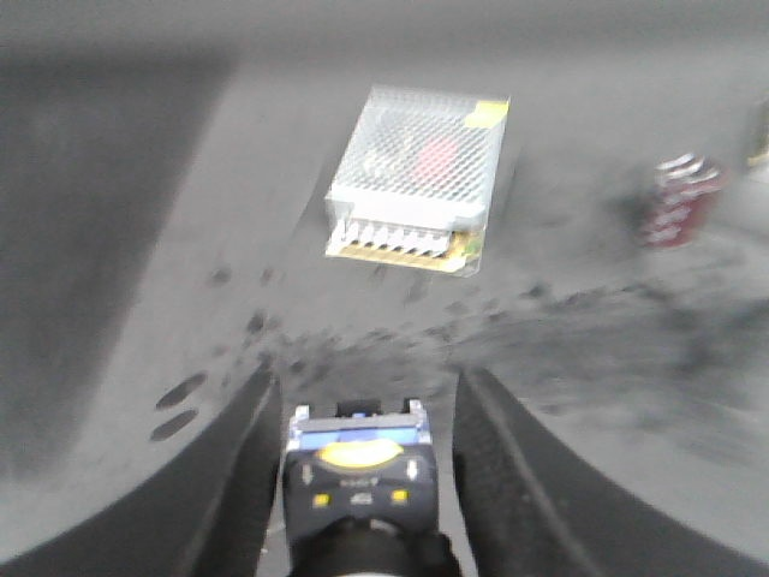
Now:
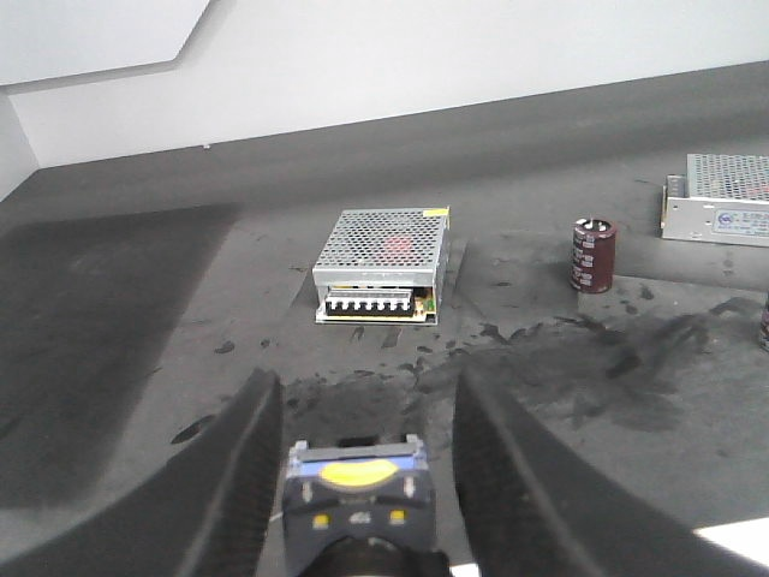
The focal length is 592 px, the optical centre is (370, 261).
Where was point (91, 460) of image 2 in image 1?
[63, 421]
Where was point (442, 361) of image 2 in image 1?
[480, 328]
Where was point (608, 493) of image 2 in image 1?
on the gripper
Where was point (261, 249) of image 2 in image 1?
[263, 129]
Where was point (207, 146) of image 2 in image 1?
out of view
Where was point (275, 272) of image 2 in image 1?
[280, 168]
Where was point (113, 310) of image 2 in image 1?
[85, 201]
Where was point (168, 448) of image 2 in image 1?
[154, 415]
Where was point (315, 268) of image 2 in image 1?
[331, 190]
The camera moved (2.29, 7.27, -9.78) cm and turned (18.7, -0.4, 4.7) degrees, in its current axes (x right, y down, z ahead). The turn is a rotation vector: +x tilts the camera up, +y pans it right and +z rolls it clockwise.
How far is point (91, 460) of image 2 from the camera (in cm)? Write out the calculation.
Match in image 1: (63, 421)
Lens distortion: small
Without the rotation = (63, 421) rotated by (-18.7, 0.4, -4.7) degrees = (42, 687)
Disparity in y = 687 - 460 = 227 px
Pixels from centre = 687 - 261 = 426 px
Depth = (focal length * move down - pixels from centre * move ahead) / disparity = (592 * 7.27 - 426 * (-9.78)) / 227 = (4303.84 - (-4166.28)) / 227 = 8470.12 / 227 = 37.3 cm
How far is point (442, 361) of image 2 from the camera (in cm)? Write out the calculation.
Match in image 1: (480, 328)
Lens distortion: small
Without the rotation = (480, 328) rotated by (-18.7, 0.4, -4.7) degrees = (509, 528)
Disparity in y = 528 - 361 = 167 px
Pixels from centre = 528 - 261 = 267 px
Depth = (focal length * move down - pixels from centre * move ahead) / disparity = (592 * 7.27 - 267 * (-9.78)) / 167 = (4303.84 - (-2611.26)) / 167 = 6915.1 / 167 = 41.4 cm
